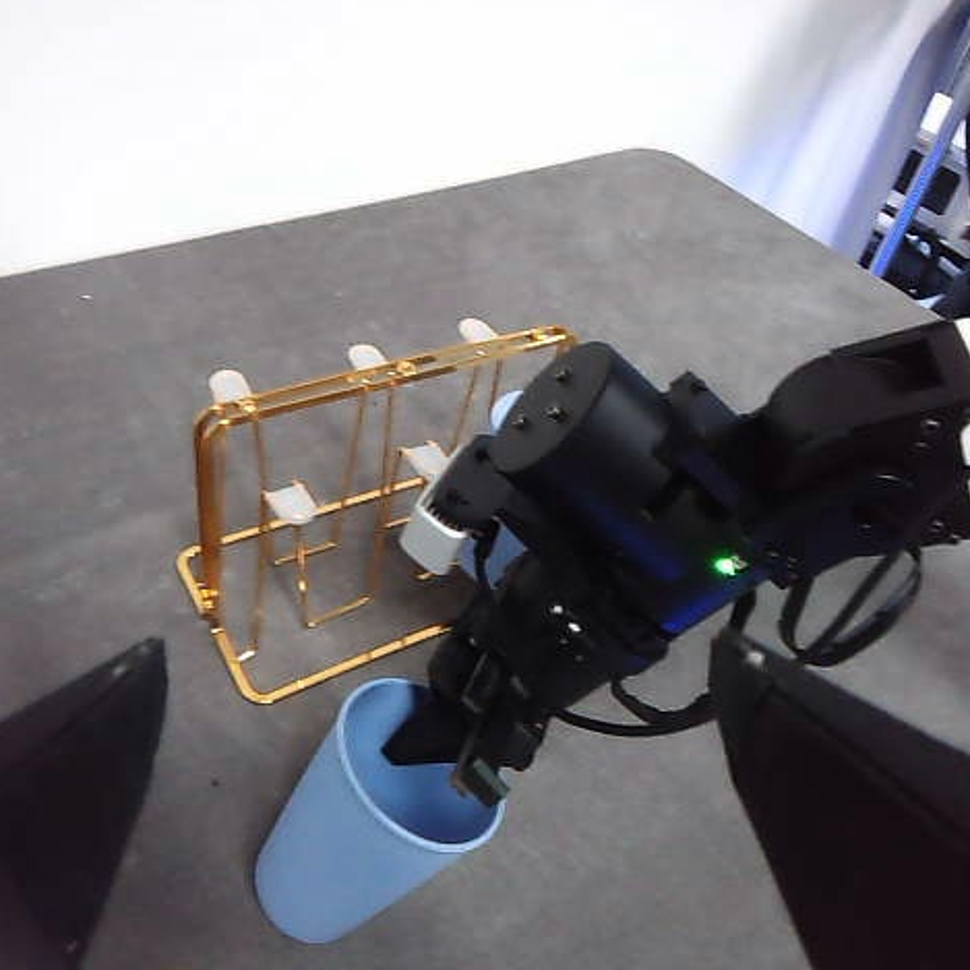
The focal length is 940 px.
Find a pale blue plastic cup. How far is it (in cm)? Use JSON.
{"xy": [367, 826], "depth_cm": 35.9}
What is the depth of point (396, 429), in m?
0.738
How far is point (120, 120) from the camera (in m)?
0.779
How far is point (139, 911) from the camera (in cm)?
45.6
